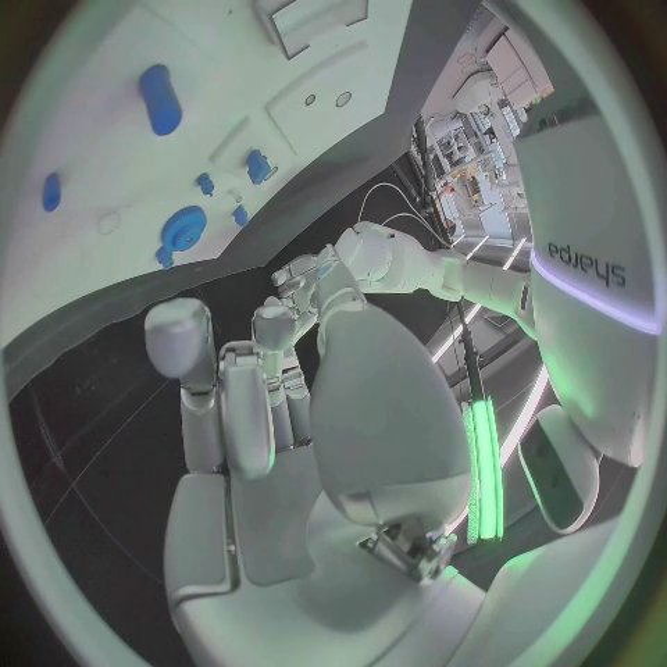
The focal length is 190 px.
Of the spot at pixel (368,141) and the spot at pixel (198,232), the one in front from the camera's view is the spot at pixel (198,232).
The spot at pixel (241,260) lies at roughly 48.8 cm from the camera.
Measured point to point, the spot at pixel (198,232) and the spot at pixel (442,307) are 163.6 cm apart.
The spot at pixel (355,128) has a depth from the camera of 22.9 cm.
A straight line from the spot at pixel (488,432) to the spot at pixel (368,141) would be 75.2 cm long.
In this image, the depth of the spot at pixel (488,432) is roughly 45.2 cm.
